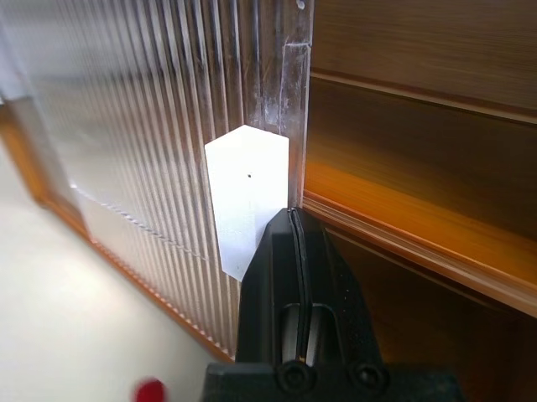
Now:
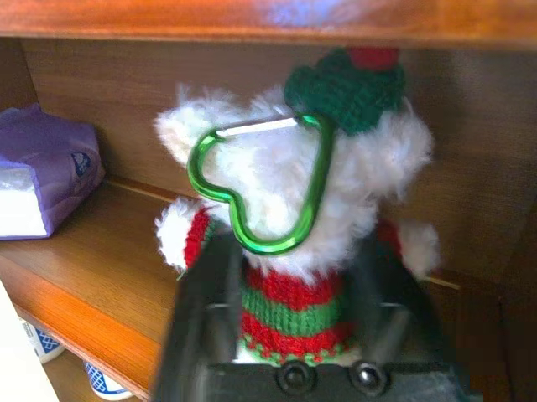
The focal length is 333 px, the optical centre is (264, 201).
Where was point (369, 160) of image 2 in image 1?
out of view
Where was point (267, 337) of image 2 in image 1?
out of view
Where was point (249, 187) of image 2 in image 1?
out of view
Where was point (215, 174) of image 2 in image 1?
out of view
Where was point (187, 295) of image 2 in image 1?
on the gripper
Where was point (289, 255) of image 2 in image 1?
out of view
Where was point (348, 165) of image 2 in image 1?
out of view
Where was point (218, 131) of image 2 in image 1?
out of view
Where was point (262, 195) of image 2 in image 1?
out of view
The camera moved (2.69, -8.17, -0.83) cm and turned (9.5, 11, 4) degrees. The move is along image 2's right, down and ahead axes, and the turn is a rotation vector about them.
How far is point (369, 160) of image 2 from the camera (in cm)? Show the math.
In image 1: out of view, so can't triangulate
Estimated depth ≈ 7.9 cm
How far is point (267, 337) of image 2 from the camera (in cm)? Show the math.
In image 1: out of view, so can't triangulate
Estimated depth ≈ 9.0 cm
